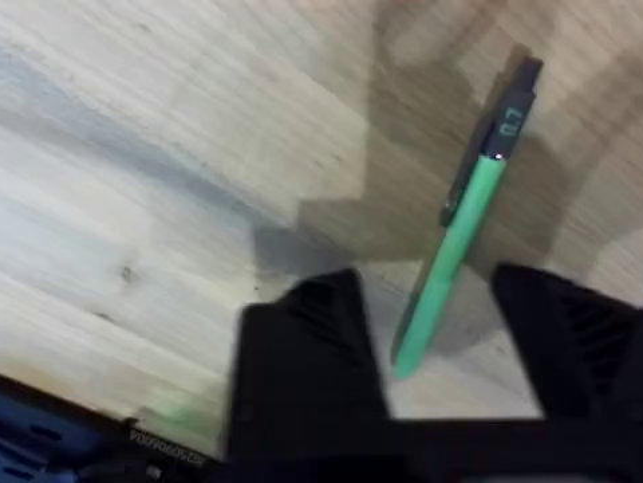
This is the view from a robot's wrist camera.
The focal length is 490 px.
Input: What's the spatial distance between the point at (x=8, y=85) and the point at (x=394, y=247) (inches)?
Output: 5.9
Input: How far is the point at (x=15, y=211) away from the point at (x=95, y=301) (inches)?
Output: 1.9
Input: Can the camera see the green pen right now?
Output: Yes
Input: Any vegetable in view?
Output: No
